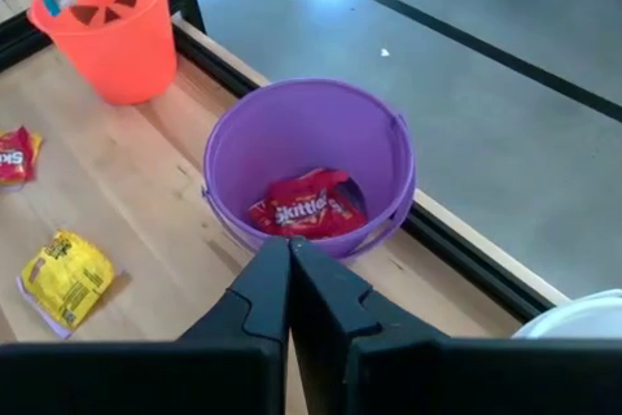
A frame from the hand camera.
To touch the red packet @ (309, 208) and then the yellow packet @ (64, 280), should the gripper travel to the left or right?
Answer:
left
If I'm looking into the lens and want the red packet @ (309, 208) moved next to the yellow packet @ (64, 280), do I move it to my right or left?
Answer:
right
